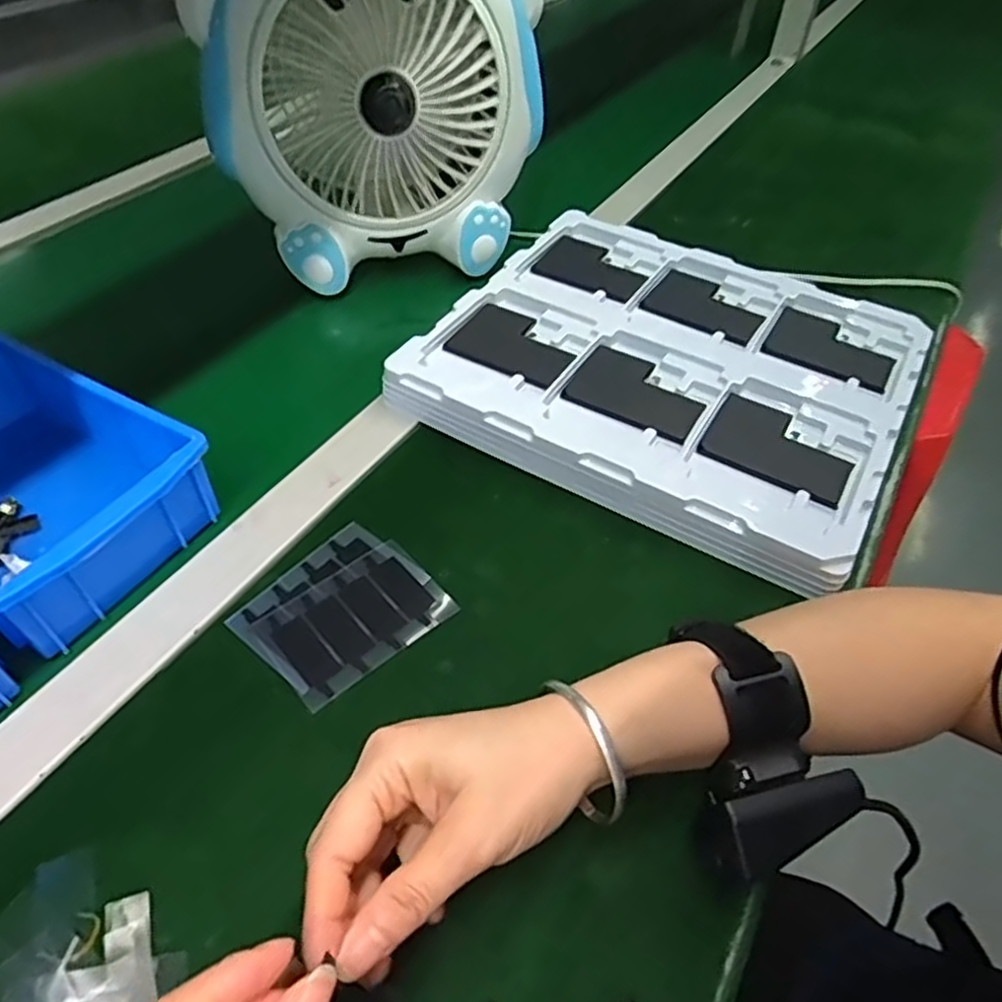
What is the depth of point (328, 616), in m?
0.38
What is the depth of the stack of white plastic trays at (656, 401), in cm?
52.3
